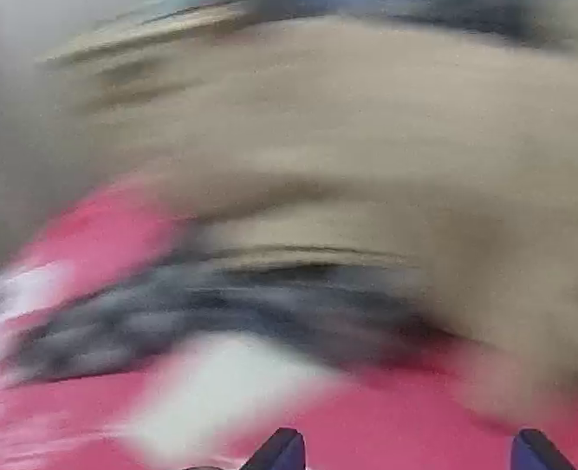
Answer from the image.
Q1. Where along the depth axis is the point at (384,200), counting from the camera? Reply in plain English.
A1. From the lens, the point at (384,200) is about 0.374 metres away.

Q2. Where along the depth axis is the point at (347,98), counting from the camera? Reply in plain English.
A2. From the lens, the point at (347,98) is about 0.382 metres away.

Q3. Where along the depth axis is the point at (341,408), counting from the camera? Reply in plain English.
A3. From the lens, the point at (341,408) is about 0.405 metres away.

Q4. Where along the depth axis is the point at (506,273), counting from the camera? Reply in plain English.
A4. From the lens, the point at (506,273) is about 0.356 metres away.

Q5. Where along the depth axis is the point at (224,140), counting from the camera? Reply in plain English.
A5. From the lens, the point at (224,140) is about 0.441 metres away.

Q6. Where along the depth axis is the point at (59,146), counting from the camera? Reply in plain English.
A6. From the lens, the point at (59,146) is about 1.695 metres away.

